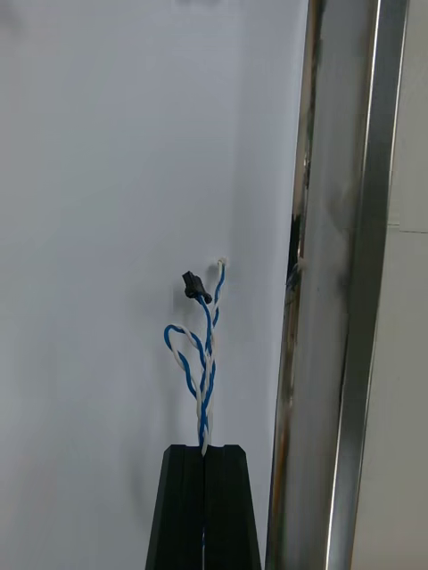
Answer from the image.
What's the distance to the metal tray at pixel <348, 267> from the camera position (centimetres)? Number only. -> 12.3
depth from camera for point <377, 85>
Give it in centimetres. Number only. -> 11.3
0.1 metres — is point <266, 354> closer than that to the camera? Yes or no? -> no
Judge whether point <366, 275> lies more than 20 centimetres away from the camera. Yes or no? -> no
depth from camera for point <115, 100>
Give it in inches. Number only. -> 5.1
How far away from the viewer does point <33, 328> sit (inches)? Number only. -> 5.3
